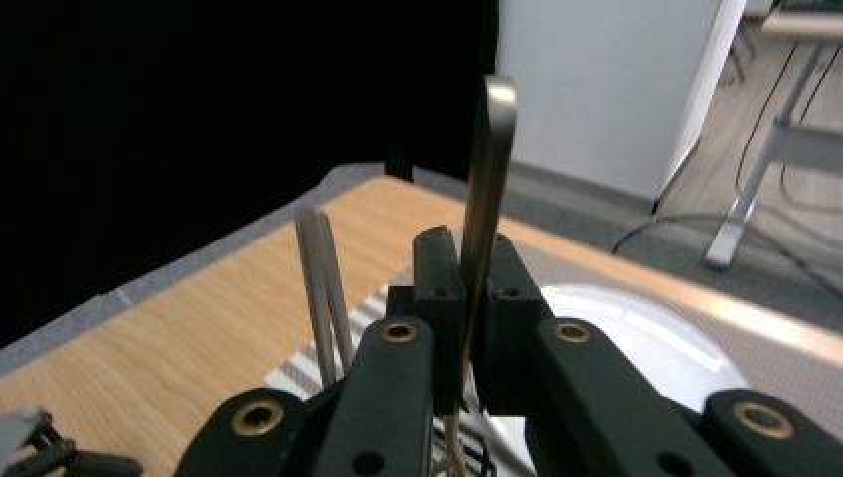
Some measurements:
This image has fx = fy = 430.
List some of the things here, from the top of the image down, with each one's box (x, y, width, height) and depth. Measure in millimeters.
white cabinet: [497, 0, 249, 201], 1612 mm
metal frame desk: [704, 10, 139, 258], 1390 mm
striped cloth: [264, 270, 271, 207], 363 mm
white plate: [487, 286, 261, 183], 348 mm

